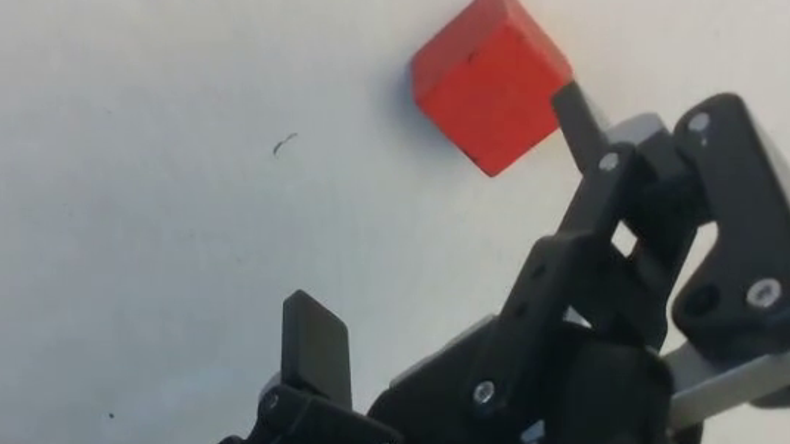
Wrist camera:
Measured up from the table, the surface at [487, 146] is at 51 mm.
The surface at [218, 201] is 0 mm above the table.
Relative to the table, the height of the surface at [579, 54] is 0 mm.
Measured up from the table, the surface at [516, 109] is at 52 mm.
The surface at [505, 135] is 52 mm above the table.
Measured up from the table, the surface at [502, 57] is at 53 mm.
